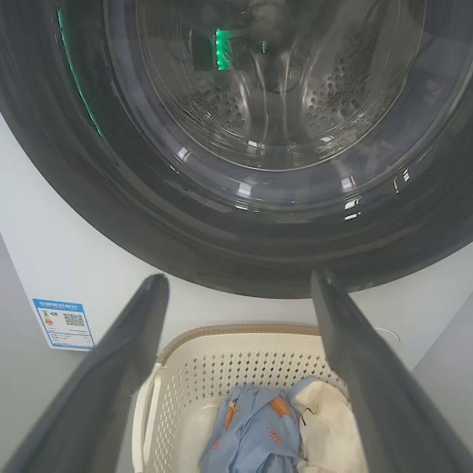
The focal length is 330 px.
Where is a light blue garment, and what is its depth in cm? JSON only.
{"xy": [251, 446], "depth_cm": 35.8}
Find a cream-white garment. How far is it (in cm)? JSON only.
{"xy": [333, 454], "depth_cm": 35.3}
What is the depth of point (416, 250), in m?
0.33
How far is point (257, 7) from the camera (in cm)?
27.0
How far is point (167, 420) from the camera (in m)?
0.39
